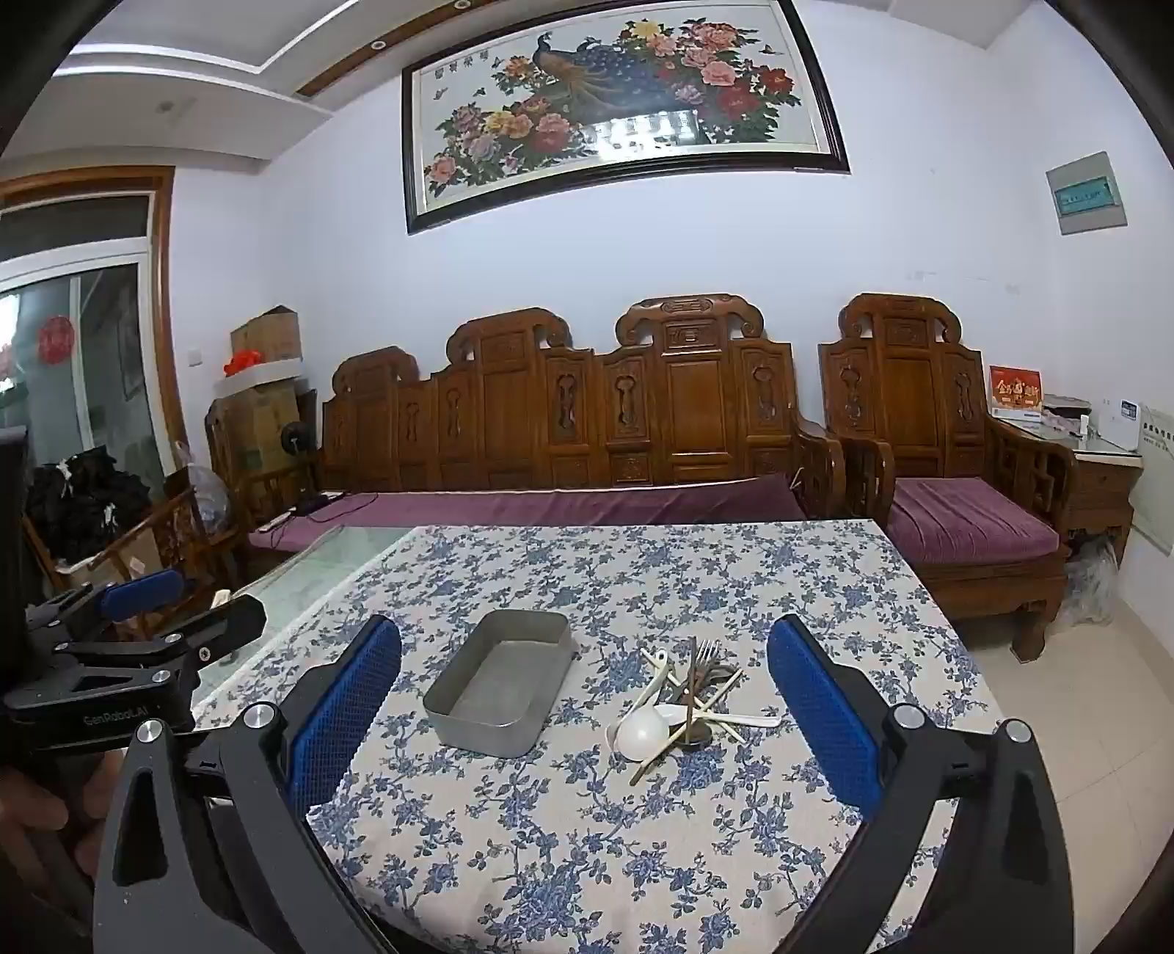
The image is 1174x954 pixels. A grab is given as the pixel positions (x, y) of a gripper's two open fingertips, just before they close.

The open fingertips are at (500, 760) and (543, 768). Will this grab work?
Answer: No

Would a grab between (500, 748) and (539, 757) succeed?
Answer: No

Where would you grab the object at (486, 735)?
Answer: [[519, 708], [564, 710]]

